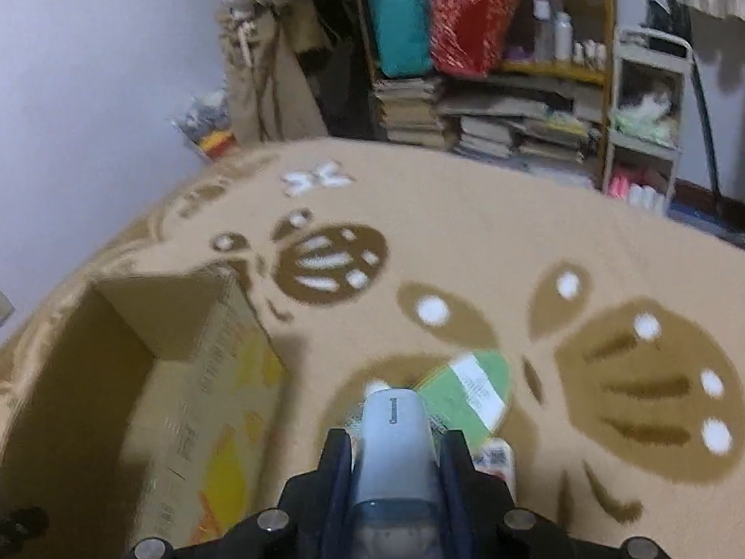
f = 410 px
Input: Is the green oval card's width under 10 cm?
Output: yes
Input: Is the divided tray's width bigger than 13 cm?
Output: divided tray not visible
